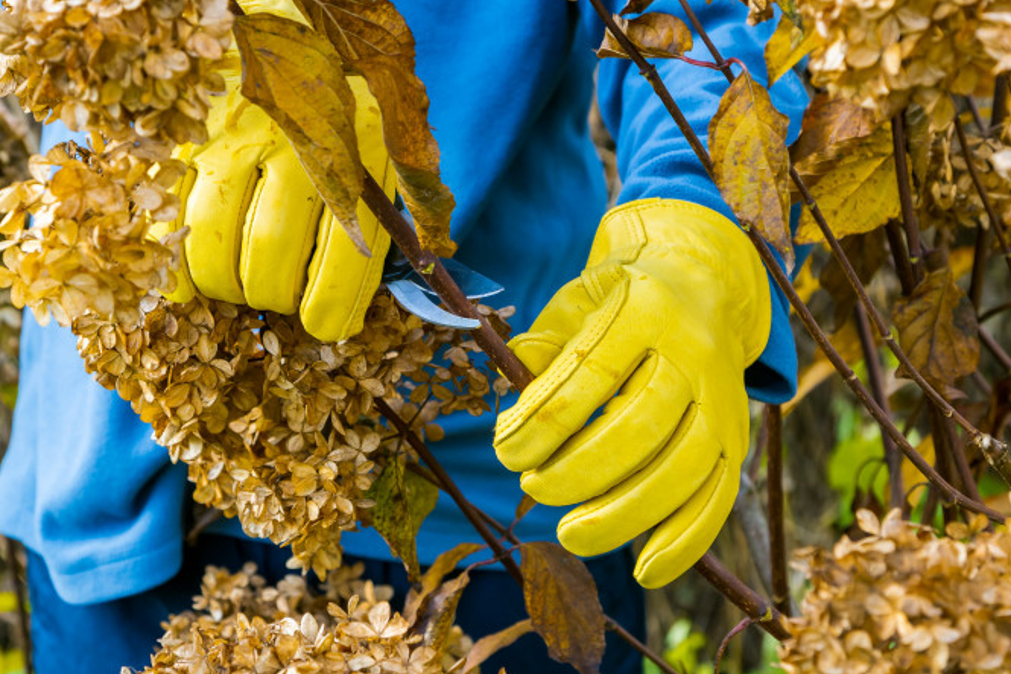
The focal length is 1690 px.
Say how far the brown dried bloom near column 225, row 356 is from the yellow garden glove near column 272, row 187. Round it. 9 cm.
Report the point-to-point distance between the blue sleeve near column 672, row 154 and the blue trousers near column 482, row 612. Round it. 35 cm.
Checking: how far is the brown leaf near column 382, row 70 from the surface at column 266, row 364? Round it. 18 cm.
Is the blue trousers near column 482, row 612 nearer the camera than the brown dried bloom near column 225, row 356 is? No.
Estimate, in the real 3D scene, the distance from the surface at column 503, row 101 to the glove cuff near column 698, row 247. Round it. 23 cm.
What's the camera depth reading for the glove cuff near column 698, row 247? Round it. 88 cm.
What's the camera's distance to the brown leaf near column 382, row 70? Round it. 70 cm.
